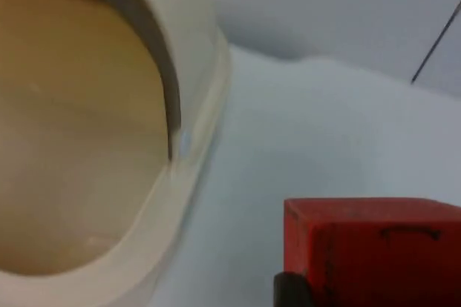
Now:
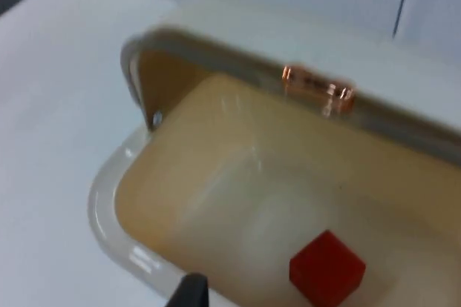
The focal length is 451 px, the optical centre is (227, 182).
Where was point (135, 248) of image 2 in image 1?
out of view
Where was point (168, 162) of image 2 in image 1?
out of view
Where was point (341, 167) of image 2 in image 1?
[43, 79]
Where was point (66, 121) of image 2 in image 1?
out of view
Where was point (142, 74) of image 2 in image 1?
out of view
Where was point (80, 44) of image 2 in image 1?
out of view
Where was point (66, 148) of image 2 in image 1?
out of view
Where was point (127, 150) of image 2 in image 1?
out of view
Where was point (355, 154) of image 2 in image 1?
[50, 60]
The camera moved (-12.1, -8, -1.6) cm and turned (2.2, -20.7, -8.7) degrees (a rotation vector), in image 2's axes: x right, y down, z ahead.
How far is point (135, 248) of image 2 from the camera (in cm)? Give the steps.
In image 1: out of view, so can't triangulate
Depth ≈ 35.6 cm
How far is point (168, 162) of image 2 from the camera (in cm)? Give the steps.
In image 1: out of view, so can't triangulate
Depth ≈ 45.8 cm
